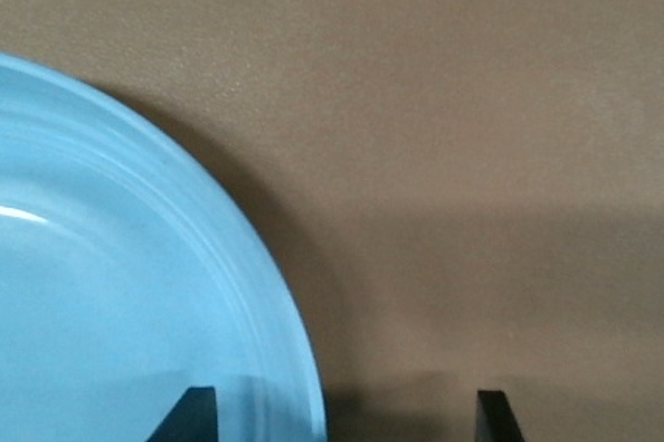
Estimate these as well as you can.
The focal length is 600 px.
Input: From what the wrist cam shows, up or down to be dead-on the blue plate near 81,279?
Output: up
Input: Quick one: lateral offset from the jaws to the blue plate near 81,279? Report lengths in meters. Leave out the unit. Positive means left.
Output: +0.070
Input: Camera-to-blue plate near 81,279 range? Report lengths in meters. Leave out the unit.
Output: 0.156
